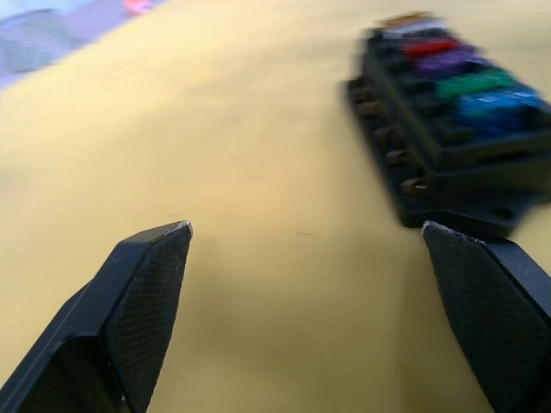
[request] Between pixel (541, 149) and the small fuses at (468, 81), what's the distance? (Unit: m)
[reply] 0.030 metres
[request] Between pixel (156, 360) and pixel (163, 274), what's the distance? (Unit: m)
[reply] 0.019 metres
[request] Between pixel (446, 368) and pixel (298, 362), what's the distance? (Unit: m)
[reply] 0.035 metres
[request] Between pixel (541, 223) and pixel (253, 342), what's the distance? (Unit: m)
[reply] 0.094 metres
